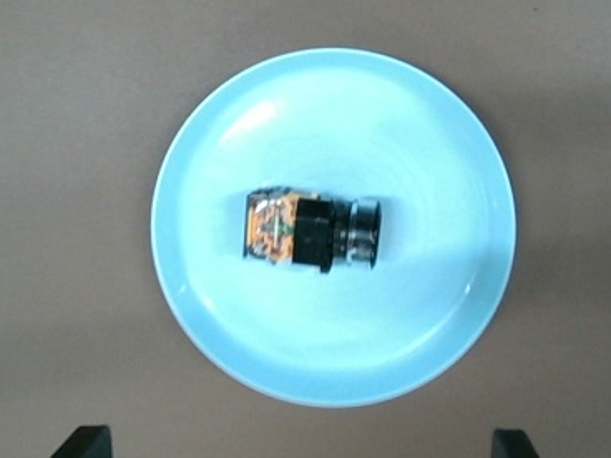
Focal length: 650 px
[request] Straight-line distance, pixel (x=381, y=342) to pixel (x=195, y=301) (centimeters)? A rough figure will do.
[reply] 10 cm
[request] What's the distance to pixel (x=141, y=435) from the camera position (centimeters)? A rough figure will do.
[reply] Roughly 38 cm.
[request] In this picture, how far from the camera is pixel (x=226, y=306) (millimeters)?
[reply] It's about 353 mm away.
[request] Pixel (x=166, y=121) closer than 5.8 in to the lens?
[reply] no
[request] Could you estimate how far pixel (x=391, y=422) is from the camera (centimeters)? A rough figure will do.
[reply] I'd say 36 cm.
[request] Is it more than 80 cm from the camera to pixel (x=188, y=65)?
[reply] no
